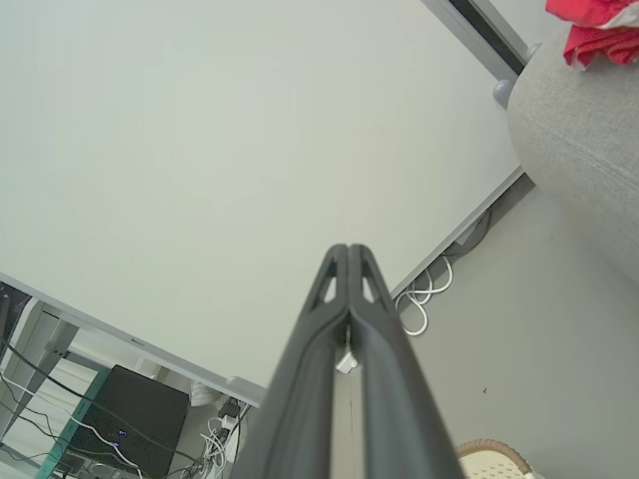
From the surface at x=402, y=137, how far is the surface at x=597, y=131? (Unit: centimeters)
45.8 centimeters
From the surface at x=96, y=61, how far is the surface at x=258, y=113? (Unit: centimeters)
27.7 centimeters
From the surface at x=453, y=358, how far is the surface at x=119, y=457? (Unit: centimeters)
177.0 centimeters
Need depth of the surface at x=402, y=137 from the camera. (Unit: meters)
0.697 meters
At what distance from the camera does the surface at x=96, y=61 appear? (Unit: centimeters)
63.7 centimeters
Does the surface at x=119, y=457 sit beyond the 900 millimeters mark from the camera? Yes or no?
yes
